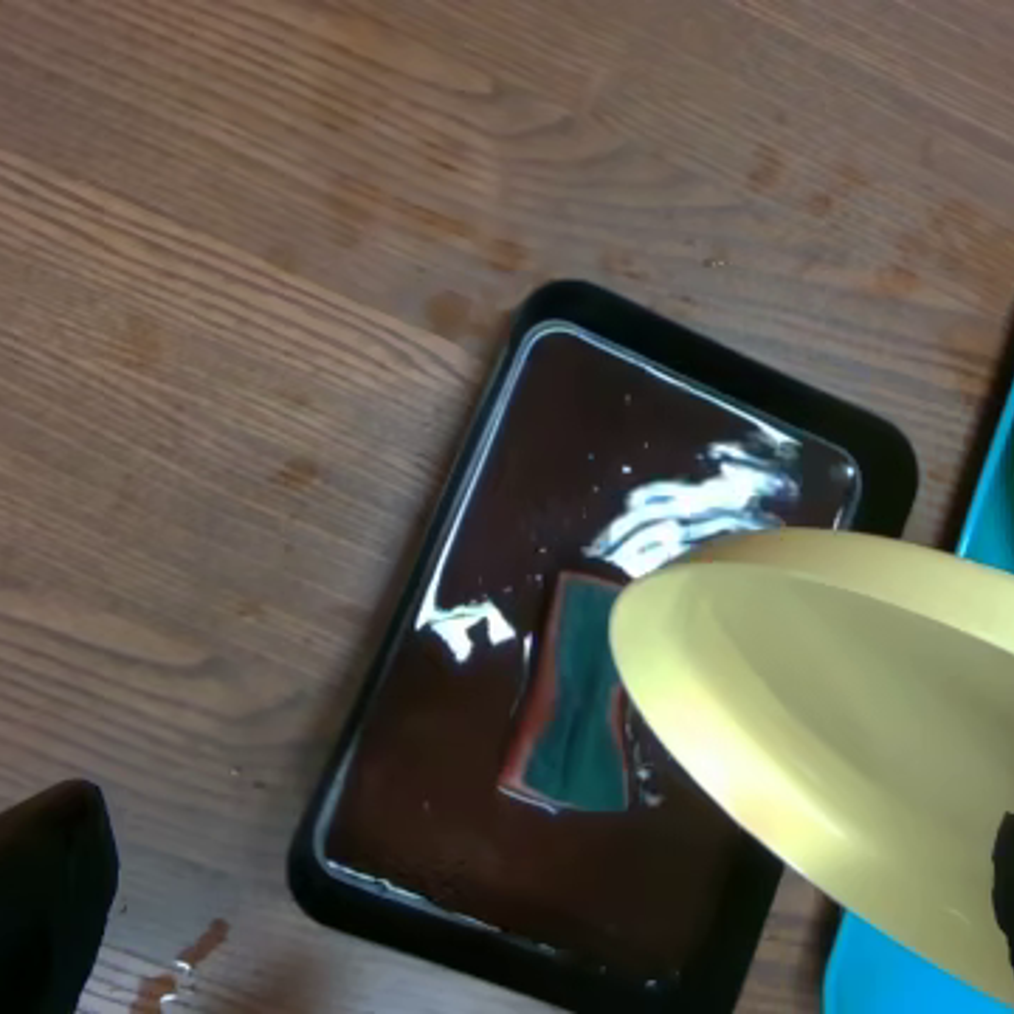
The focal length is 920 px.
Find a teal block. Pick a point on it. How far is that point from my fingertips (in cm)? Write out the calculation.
Where the fingertips would meet: pixel (549, 833), depth ≈ 9.5 cm
Teal block: pixel (570, 716), depth ≈ 39.6 cm
Forward = object depth − fingertip depth = 39.6 − 9.5 = 30.1 cm
Right of the fingertips ≈ 0.6 cm
Down from the fingertips ≈ 5.6 cm
Straight-line distance = √(forward² + right² + down²) = √(30.1² + 0.6² + 5.6²) = 30.6 cm
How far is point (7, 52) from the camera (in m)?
0.38
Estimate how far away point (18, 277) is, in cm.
37.6
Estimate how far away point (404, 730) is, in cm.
38.3
